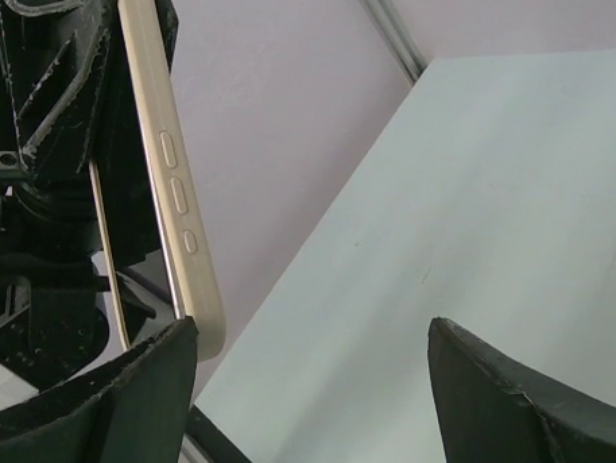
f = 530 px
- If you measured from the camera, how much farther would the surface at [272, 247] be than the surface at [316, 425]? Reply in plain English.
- How much farther the surface at [272, 247] is than the surface at [316, 425] from the camera: 9.8 inches.
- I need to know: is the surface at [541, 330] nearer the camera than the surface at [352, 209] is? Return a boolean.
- true
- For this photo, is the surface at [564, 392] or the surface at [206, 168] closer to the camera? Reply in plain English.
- Comparing how far the surface at [564, 392] and the surface at [206, 168] are from the camera, the nearer is the surface at [564, 392].
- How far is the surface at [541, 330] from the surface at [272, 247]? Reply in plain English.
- The distance from the surface at [541, 330] to the surface at [272, 247] is 18.0 inches.
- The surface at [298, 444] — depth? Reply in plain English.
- Looking through the camera, the surface at [298, 444] is about 24.3 inches away.
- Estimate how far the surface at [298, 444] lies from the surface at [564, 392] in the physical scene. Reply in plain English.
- Going straight from the surface at [564, 392] to the surface at [298, 444] covers 22.7 inches.
